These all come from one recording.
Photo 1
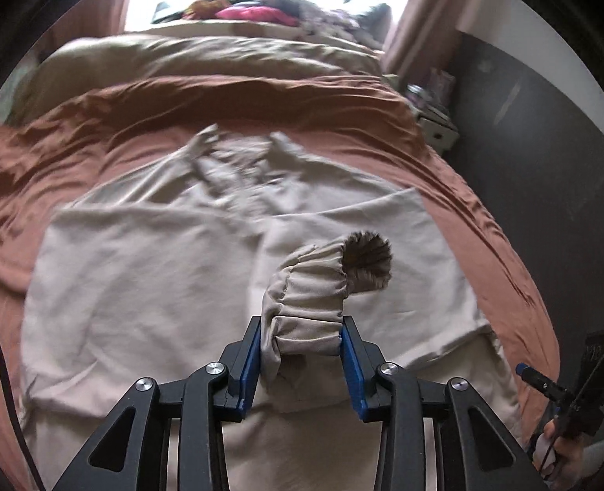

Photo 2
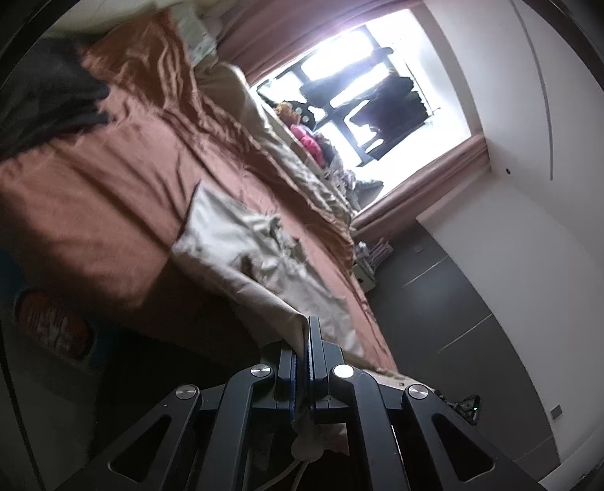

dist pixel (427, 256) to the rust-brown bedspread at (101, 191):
231 centimetres
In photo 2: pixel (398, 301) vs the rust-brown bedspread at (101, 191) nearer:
the rust-brown bedspread at (101, 191)
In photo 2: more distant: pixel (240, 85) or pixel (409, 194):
pixel (409, 194)
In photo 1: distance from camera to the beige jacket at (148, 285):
22 centimetres
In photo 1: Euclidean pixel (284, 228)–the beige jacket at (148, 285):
17 centimetres
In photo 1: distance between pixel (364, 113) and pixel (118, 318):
63 centimetres
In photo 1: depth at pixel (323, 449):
16 centimetres
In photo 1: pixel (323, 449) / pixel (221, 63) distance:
85 centimetres
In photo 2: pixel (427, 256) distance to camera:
204 centimetres
